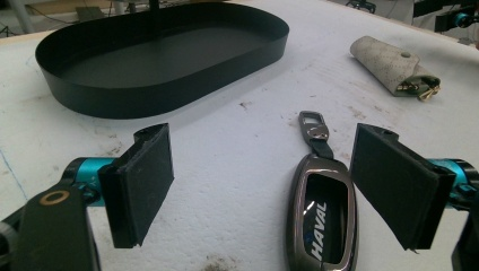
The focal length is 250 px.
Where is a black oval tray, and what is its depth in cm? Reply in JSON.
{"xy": [160, 55], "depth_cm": 28.8}
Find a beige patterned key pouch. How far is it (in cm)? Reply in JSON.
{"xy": [392, 67], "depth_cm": 28.5}
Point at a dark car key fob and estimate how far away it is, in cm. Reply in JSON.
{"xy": [322, 217], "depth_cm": 14.0}
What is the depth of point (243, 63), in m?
0.258
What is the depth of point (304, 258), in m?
0.121
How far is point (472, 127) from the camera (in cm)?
25.5
